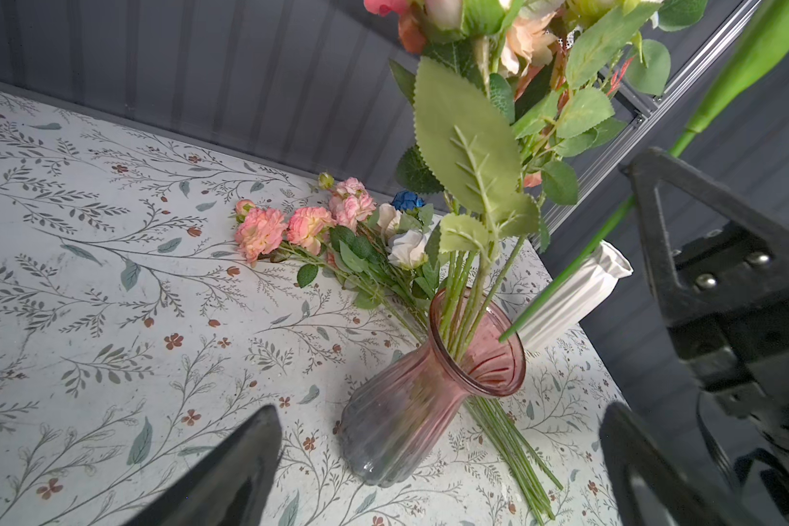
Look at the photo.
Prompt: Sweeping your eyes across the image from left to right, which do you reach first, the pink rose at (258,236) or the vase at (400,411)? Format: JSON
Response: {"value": "the pink rose"}

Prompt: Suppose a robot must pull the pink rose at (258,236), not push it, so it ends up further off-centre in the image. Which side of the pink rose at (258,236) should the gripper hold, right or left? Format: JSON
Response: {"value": "left"}

